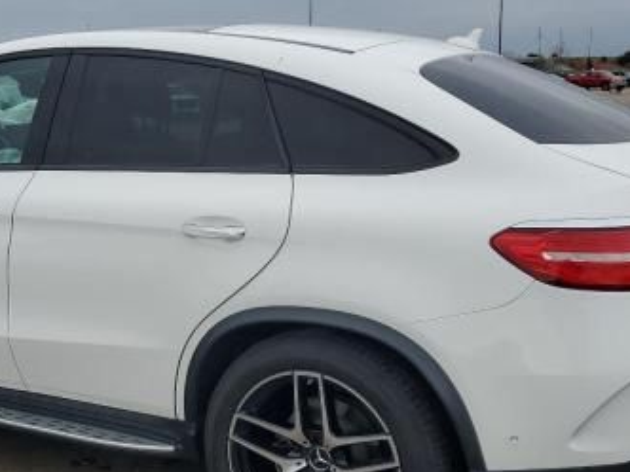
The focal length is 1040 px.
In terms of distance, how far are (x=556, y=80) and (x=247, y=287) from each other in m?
1.53

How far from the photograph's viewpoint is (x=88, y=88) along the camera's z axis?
3.73 meters

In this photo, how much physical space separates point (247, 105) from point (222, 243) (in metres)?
0.48

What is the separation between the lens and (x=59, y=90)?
3.78m

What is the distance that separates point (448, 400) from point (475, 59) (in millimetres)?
1392

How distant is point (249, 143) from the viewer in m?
3.33

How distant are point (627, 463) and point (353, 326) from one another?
0.83 meters

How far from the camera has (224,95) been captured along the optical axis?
11.3 feet

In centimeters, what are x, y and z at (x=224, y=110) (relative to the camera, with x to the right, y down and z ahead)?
(-30, -41, 342)

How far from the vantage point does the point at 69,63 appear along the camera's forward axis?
12.4ft

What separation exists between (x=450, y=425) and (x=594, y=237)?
0.68 m

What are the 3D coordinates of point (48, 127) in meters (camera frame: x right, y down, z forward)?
(-0.97, -0.39, 3.74)

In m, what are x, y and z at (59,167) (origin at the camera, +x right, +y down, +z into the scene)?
(-0.91, -0.24, 3.66)

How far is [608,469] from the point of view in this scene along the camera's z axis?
2.87 metres

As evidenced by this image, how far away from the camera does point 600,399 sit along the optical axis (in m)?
2.80

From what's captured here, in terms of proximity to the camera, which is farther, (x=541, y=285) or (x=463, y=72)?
(x=463, y=72)

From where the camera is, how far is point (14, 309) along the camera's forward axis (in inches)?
145

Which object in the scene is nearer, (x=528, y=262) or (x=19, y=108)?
(x=528, y=262)

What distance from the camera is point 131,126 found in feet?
11.8

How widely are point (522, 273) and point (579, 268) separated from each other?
0.14m
